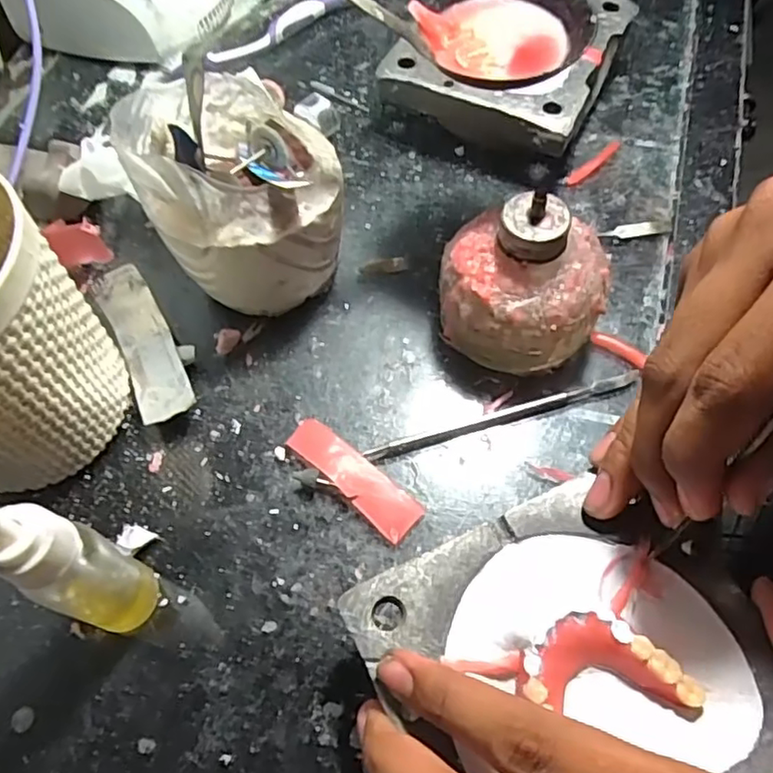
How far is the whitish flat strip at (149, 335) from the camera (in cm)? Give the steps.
Edges: (113, 268), (173, 418)
Physical span ≈ 7.9 cm
Apparent span = √((173 − 113)² + (418 − 268)²) = 162 px
Focal length ≈ 620 px
Depth = focal length × physical span / apparent span = 620 × 7.9 / 162 = 30.2 cm
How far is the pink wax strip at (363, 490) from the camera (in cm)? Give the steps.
Edges: (298, 424), (411, 529)
Physical span ≈ 6.9 cm
Apparent span = √((411 − 298)² + (529 − 424)²) = 154 px
Depth = focal length × physical span / apparent span = 620 × 6.9 / 154 = 27.8 cm
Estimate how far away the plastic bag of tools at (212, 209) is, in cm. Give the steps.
Edges: (243, 73), (243, 314)
Physical span ≈ 11.4 cm
Apparent span = 314 − 73 = 241 px
Depth = focal length × physical span / apparent span = 620 × 11.4 / 241 = 29.3 cm
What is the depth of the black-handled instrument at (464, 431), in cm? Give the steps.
Edges: (301, 483), (635, 378)
Physical span ≈ 16.2 cm
Apparent span = √((635 − 301)² + (483 − 378)²) = 350 px
Depth = focal length × physical span / apparent span = 620 × 16.2 / 350 = 28.7 cm
